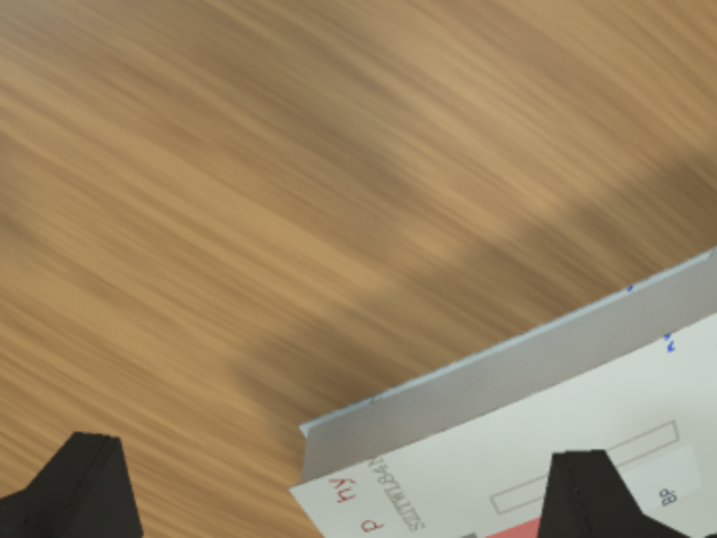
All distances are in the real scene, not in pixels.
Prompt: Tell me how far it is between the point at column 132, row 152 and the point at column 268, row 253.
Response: about 37 millimeters

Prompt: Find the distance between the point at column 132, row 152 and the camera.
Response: about 139 millimeters

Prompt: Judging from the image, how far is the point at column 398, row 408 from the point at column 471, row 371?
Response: about 19 millimeters

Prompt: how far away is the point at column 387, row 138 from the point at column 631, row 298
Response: about 67 millimeters

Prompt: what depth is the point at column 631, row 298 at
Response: about 146 millimeters

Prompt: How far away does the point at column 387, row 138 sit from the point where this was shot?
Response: about 137 millimeters

